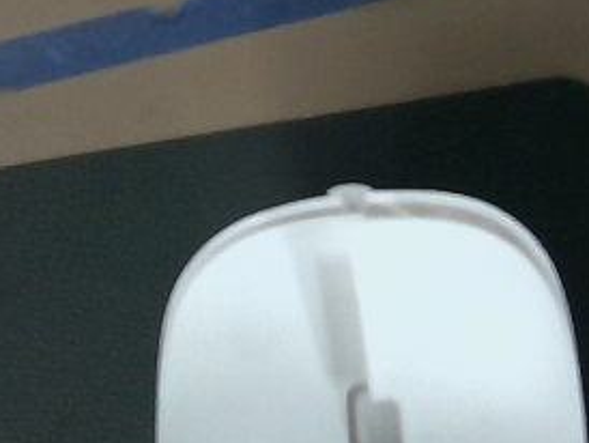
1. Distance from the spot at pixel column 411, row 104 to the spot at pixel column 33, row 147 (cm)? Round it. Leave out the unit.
7
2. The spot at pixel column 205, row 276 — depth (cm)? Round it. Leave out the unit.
13
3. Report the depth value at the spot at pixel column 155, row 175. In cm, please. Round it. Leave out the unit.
20
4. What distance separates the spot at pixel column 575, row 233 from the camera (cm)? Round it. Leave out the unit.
19
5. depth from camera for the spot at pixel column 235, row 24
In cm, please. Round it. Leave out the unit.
19
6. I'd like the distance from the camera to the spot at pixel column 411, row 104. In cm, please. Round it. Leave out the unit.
19
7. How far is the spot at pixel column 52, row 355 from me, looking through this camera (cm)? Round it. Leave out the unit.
20
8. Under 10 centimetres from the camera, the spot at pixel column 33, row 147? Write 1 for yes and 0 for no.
0
